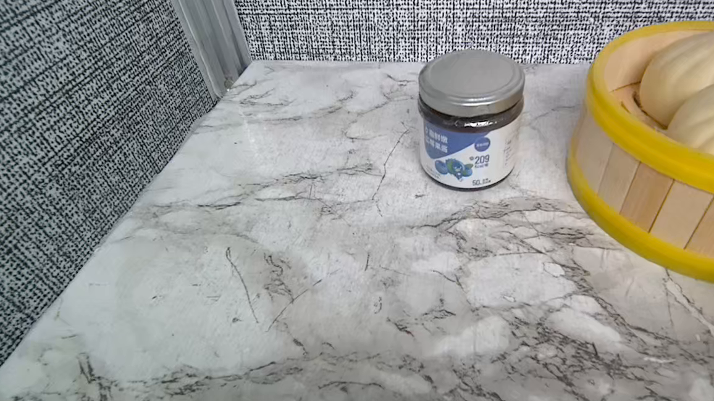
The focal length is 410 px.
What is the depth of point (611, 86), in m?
0.270
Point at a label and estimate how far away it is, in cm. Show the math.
Location: (463, 159)
Opposite edges: (419, 152), (514, 152)
Size in the image = 514 - 419 = 95 px
Actual size ≈ 6.0 cm
Depth = focal length × actual size / size in the image = 410 × 6.0 / 95 = 25.9 cm
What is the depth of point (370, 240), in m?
0.250
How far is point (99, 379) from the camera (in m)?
0.202
